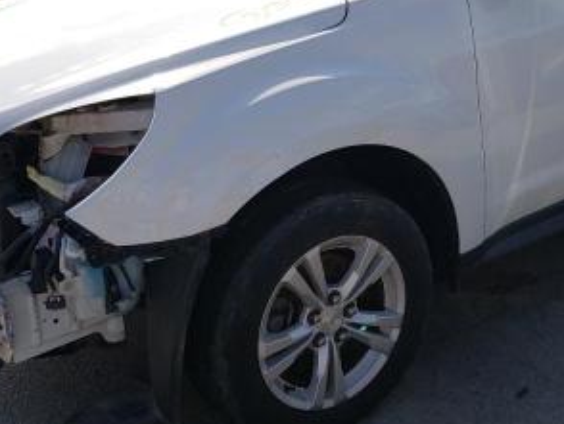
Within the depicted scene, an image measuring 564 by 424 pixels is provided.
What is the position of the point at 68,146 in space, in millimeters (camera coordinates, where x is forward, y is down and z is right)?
(2863, -183, -581)

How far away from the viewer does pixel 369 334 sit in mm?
3185

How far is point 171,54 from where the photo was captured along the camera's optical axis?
286 cm

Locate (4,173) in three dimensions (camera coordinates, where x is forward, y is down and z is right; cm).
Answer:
(295, -11, -77)

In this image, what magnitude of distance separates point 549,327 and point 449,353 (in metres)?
0.42

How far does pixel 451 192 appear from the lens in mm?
3175

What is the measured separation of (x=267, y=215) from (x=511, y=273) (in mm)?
1658

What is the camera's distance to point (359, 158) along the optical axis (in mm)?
3068

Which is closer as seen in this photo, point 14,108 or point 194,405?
point 14,108

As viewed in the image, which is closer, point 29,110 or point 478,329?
point 29,110

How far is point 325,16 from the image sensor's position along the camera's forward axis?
296 cm

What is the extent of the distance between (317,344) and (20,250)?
2.94 feet

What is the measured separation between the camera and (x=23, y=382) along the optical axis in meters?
3.74

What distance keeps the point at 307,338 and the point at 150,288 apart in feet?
1.69

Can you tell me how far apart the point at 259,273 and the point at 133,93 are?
598 mm

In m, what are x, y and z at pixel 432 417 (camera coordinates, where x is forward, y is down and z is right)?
(3.27, 0.66, 0.49)

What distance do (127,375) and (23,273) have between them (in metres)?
0.93

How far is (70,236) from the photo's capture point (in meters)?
2.77

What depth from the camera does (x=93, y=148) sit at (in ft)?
9.39

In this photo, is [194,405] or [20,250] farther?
[194,405]

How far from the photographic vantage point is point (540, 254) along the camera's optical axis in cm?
431
